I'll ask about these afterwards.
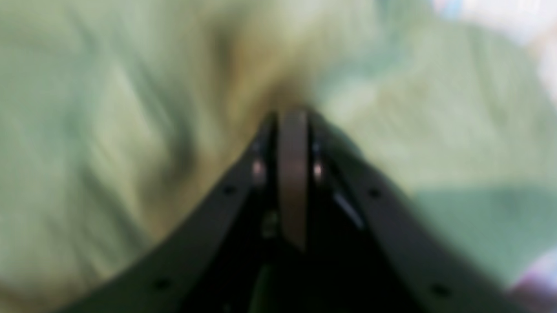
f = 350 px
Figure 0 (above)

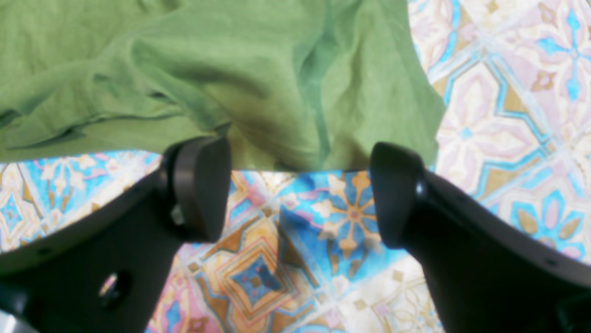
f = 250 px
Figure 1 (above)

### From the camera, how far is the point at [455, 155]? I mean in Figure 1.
Around 0.165m.

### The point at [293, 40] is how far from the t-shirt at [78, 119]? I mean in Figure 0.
approx 0.092m

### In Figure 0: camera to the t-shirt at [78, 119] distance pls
Its depth is about 0.148m.

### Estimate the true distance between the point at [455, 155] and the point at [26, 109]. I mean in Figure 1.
Straight line: 0.319m.

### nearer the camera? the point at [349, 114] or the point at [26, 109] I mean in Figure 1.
Should be the point at [349, 114].

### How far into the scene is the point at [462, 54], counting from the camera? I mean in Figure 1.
Close to 0.161m.

